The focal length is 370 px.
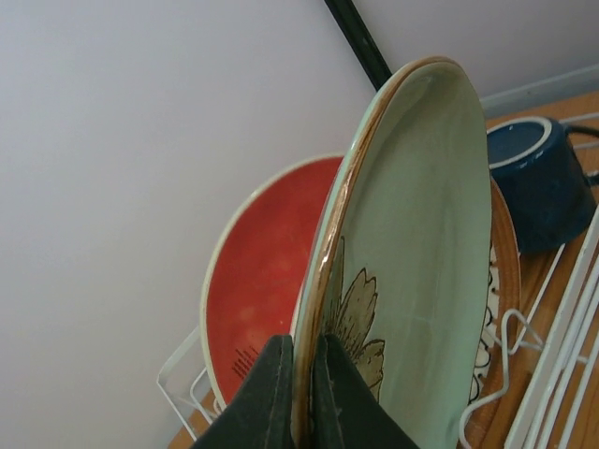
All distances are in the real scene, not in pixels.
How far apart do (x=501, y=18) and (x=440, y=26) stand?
3.57 inches

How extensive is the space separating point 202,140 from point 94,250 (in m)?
0.197

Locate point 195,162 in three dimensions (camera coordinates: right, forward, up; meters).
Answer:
(-0.138, 0.499, 0.086)

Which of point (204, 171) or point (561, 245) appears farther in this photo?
point (204, 171)

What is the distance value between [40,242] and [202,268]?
0.620 ft

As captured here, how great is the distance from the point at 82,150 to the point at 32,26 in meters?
0.138

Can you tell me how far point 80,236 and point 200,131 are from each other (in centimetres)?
20.3

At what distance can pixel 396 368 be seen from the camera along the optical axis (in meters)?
0.169

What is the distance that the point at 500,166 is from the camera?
28.1 centimetres

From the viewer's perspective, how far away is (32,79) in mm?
394

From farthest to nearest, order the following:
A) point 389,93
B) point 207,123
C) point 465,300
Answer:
point 207,123
point 465,300
point 389,93

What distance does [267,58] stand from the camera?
57.0 centimetres

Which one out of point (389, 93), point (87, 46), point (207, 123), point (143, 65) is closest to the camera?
point (389, 93)

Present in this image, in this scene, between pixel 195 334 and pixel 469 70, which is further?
pixel 469 70

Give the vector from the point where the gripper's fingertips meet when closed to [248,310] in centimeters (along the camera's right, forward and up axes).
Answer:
(-3.0, 12.7, -1.6)

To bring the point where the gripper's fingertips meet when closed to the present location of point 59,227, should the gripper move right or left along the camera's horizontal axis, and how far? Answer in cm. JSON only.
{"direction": "left", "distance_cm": 26.6}

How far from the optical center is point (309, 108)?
61.5cm

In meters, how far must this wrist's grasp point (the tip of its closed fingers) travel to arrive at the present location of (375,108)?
0.071

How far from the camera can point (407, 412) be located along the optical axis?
0.597 ft

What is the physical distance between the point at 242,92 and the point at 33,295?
37.4cm

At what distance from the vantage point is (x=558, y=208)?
28.1 cm

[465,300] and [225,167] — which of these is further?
[225,167]

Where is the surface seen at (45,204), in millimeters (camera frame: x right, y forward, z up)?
(-276, 399, 23)

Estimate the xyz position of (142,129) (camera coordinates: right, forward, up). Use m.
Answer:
(-0.194, 0.460, 0.121)

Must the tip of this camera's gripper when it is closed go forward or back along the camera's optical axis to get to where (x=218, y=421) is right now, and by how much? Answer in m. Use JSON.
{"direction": "back", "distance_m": 0.040}

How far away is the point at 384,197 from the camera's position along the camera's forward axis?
5.68 inches

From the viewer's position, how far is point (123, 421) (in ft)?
1.443
